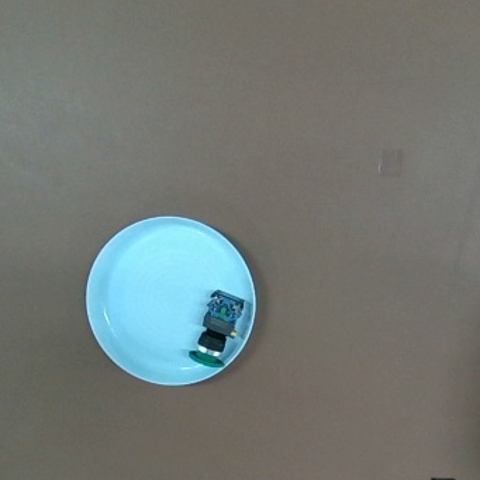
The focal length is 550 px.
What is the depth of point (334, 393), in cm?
61.4
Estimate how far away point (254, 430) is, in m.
0.621
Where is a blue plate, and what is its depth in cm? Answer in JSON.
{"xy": [155, 276], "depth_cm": 60.1}
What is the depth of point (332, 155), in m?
0.584
